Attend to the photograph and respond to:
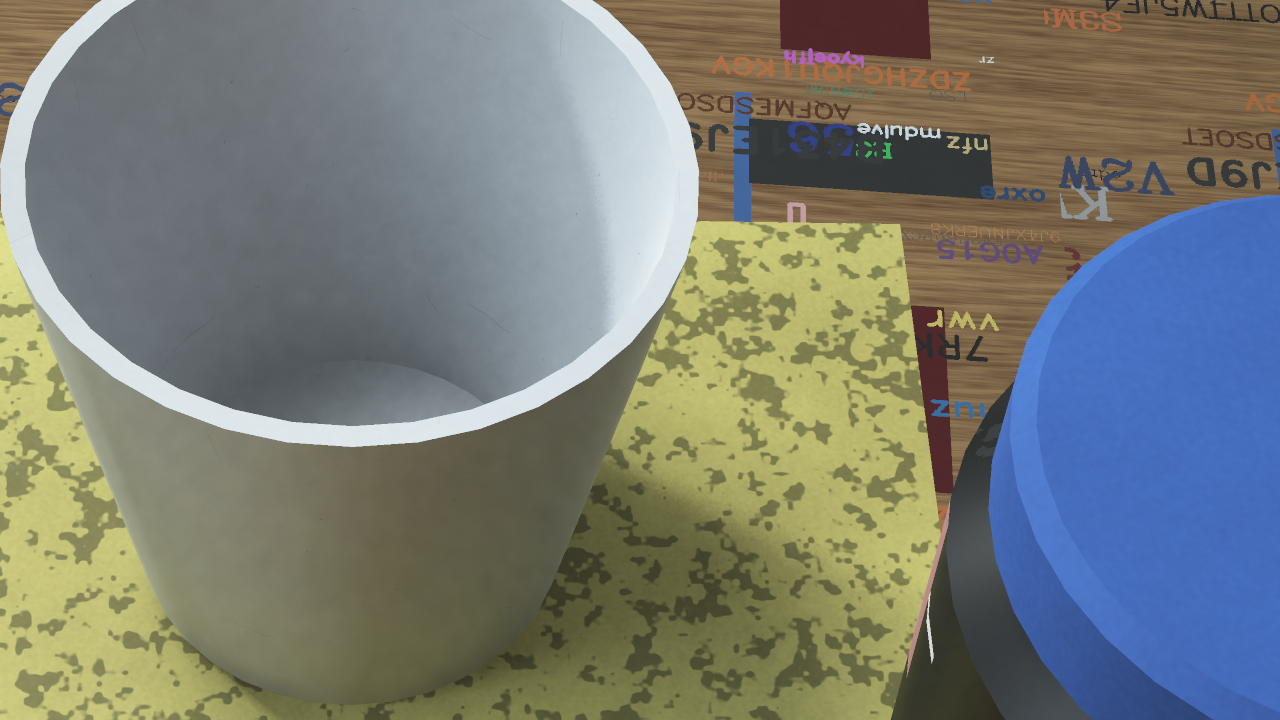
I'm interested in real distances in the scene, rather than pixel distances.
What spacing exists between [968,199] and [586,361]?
42.91 inches

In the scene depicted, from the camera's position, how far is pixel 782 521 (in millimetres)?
441

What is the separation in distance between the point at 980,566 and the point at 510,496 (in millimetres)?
110

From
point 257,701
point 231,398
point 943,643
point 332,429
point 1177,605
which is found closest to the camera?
point 1177,605

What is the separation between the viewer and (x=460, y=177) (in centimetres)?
42.2

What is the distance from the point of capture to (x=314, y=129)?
418 mm

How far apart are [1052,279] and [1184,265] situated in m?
1.142

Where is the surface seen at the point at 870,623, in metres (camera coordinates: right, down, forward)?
(0.033, 0.038, 0.431)

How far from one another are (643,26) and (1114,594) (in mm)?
1252

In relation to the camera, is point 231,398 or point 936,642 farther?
point 231,398

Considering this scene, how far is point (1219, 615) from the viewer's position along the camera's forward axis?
24.9 centimetres

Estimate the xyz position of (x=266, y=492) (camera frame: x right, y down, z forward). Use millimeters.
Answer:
(-45, 16, 359)

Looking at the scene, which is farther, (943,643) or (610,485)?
(610,485)

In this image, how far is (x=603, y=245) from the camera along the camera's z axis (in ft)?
1.328

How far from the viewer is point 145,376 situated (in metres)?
0.351

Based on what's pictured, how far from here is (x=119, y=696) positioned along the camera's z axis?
0.414 metres

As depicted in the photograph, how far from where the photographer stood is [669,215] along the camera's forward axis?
1.232 ft
